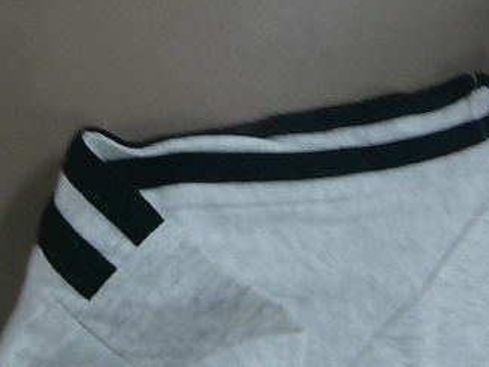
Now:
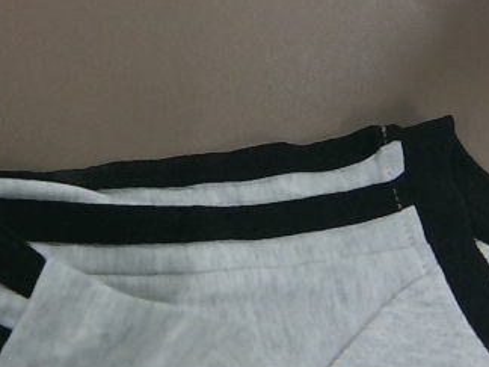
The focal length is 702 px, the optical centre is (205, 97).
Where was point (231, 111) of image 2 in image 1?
[354, 66]
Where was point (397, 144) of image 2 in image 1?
[485, 88]
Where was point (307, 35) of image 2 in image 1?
out of view
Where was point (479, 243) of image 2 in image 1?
out of view
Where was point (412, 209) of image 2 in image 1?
out of view
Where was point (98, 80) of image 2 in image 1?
[253, 48]
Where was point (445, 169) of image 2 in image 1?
out of view
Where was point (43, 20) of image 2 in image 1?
out of view
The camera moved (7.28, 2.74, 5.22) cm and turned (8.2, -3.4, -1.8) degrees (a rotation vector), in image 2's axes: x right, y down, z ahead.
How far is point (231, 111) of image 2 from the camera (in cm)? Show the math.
Match in image 1: (354, 66)
Lens distortion: small
Corrected for the turn = (354, 66) rotated by (-8.2, 3.4, 1.8) degrees = (398, 172)
Parallax in x = 398 - 231 = 167 px
Pixels from centre = 398 - 205 = 193 px
Depth = (focal length * move right - pixels from centre * move ahead) / parallax = (702 * 7.28 - 193 * 5.22) / 167 = (5110.56 - 1007.46) / 167 = 4103.1 / 167 = 24.6 cm
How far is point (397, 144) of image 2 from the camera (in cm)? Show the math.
Match in image 1: (485, 88)
Lens distortion: small
Corrected for the turn = (485, 88) rotated by (-8.2, 3.4, 1.8) degrees = (536, 200)
Parallax in x = 536 - 397 = 139 px
Pixels from centre = 536 - 205 = 331 px
Depth = (focal length * move right - pixels from centre * move ahead) / parallax = (702 * 7.28 - 331 * 5.22) / 139 = (5110.56 - 1727.82) / 139 = 3382.74 / 139 = 24.3 cm
